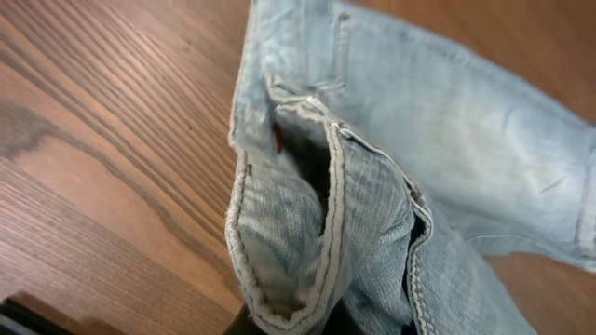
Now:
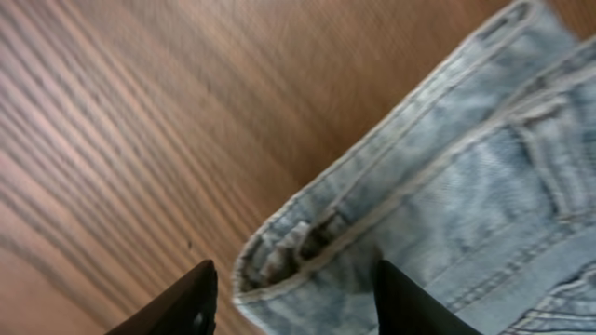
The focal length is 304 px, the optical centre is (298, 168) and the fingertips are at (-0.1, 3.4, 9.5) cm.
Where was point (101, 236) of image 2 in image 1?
[138, 130]
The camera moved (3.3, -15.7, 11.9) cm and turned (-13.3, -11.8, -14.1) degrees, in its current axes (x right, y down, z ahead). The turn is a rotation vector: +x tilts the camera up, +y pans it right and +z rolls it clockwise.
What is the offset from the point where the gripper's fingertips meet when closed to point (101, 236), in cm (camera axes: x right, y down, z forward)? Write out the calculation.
Match in image 1: (138, 130)
Lens distortion: small
Corrected for the turn = (138, 130) rotated by (13.3, 11.8, 14.1) degrees = (225, 31)
Shift in y = 31 - 236 = -205 px
Pixels from centre = 31 - 168 = -137 px
Depth = (focal length * move down - pixels from centre * move ahead) / shift = (304 * (-15.7) - (-137) * 11.9) / (-205) = (-4772.8 - (-1630.3)) / (-205) = -3142.5 / (-205) = 15.3 cm
Right of the camera = (x - centre x) * depth / focal length = (101 - 298) * 15.3 / 304 = -9.9 cm
Down from the camera = (y - centre y) * depth / focal length = (236 - 168) * 15.3 / 304 = 3.4 cm
Offset = (right, down, depth) - fingertips = (-9.9, 3.4, 15.3) - (-0.1, 3.4, 9.5) = (-9.8, 0.0, 5.8) cm
Would the fingertips close on that exact spot? no
